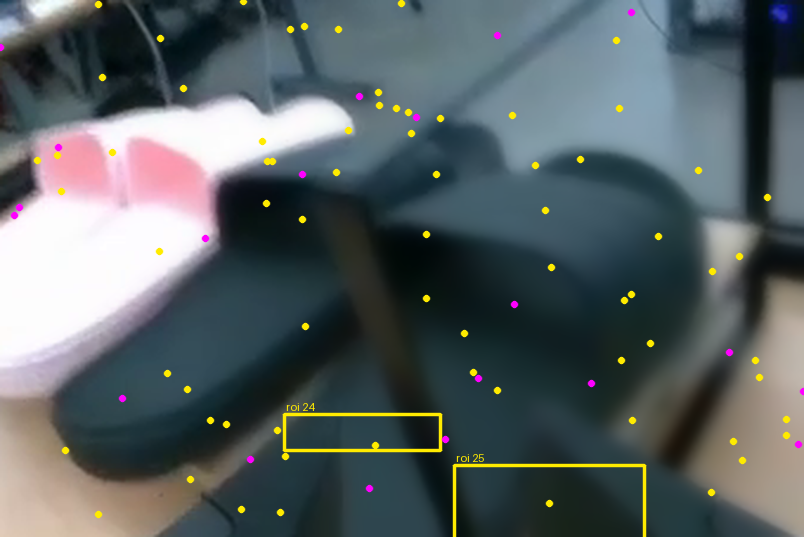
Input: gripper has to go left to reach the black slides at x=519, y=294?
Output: no
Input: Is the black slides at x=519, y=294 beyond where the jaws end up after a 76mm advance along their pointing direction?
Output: yes
